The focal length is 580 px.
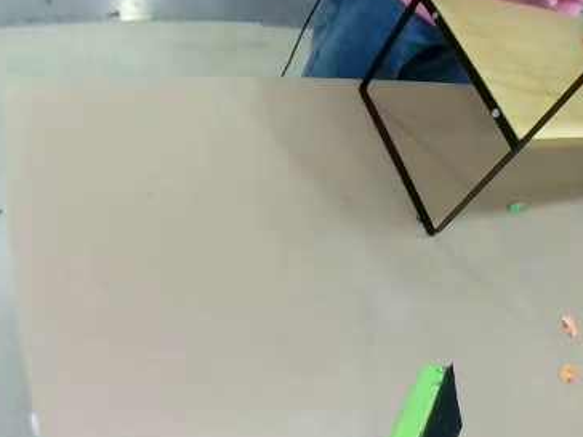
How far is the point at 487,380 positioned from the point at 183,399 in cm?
32.5

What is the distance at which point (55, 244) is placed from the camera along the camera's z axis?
473 mm

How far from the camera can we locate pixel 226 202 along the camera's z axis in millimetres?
602

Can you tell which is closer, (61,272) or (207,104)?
(61,272)

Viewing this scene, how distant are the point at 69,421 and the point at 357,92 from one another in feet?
1.843

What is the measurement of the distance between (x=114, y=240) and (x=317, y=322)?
0.687ft

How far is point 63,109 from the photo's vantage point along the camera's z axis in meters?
0.556

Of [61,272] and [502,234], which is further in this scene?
[502,234]

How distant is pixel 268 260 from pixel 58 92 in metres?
0.281

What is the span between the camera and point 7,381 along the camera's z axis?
1.129 meters

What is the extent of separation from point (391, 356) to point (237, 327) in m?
0.161

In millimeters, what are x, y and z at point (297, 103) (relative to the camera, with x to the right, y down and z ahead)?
(5, -146, 721)

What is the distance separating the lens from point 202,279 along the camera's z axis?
21.24 inches

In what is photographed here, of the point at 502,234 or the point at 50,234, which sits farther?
the point at 502,234

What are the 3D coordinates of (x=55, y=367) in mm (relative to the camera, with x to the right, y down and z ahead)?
(-183, 111, 409)

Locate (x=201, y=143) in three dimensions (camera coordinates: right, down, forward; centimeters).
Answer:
(-10.0, -8.2, 62.4)

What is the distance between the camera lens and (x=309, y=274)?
0.588 m

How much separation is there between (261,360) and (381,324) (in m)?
0.141

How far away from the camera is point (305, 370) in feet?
1.727

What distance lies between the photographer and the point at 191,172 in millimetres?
601

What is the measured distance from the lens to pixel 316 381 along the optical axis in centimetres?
52.2
